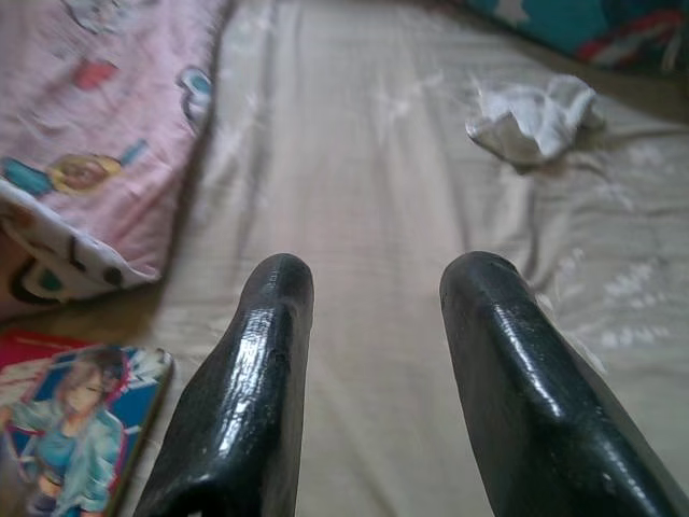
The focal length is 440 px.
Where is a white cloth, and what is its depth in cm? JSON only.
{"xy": [528, 124], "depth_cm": 56.5}
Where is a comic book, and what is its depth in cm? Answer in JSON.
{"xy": [80, 401], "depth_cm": 33.8}
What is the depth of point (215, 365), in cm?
6.3
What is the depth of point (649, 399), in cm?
36.5
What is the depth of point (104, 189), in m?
0.456
